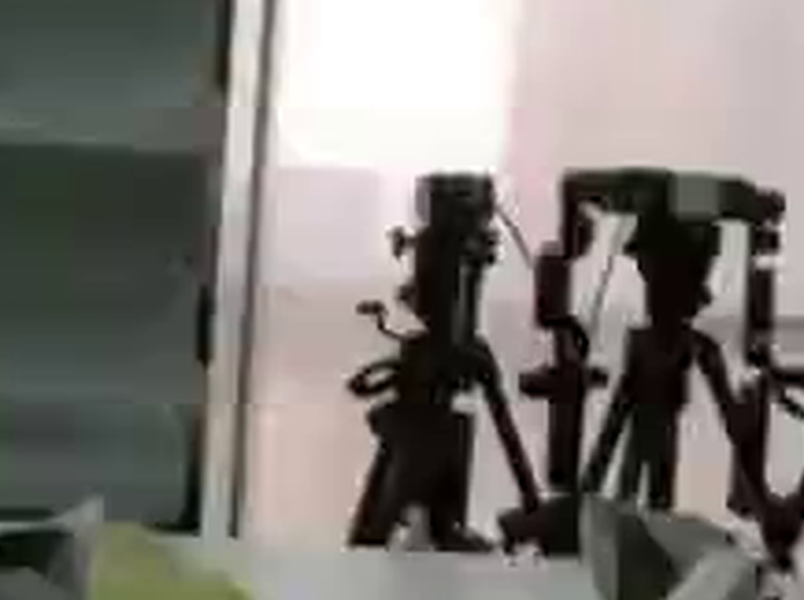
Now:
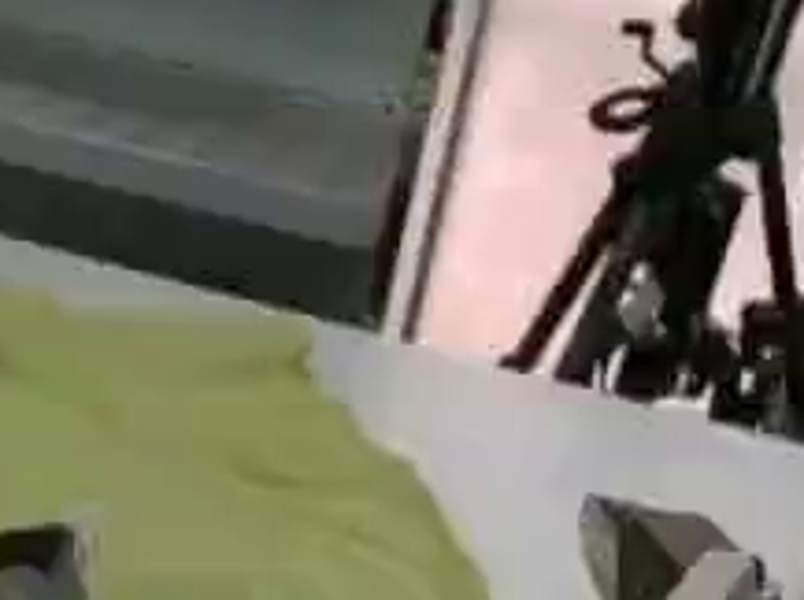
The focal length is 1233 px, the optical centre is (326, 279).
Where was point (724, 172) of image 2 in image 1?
[457, 406]
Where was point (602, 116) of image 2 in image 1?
[360, 385]
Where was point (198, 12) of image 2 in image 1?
out of view
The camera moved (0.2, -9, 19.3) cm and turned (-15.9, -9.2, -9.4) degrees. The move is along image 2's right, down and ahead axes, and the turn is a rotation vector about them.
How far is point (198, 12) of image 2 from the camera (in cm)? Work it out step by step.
Match in image 1: out of view, so can't triangulate
Depth by eye ~ 138.3 cm
